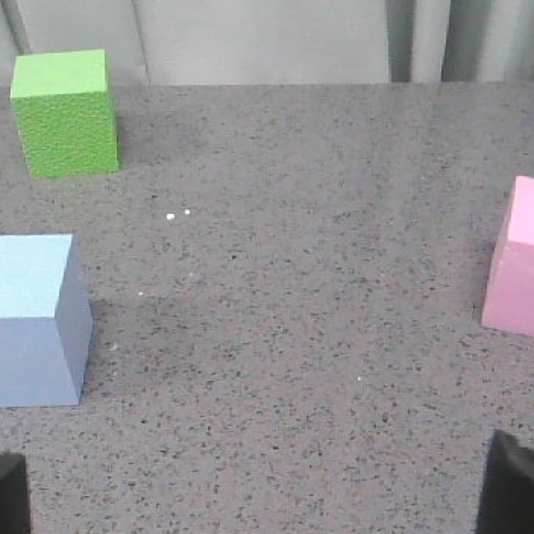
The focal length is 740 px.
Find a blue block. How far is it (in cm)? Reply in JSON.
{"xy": [3, 322], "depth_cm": 32.8}
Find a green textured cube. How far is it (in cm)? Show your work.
Position in the image: (61, 100)
Endpoints: (57, 53), (69, 172)
Size in the image = sqrt((69 - 57)^2 + (172 - 53)^2) = 120 px
Real size ≈ 8.1 cm
Distance = focal length * real size / size in the image = 740 * 8.1 / 120 = 50.0 cm
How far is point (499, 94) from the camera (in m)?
0.59
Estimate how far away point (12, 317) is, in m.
0.33
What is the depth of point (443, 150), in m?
0.54
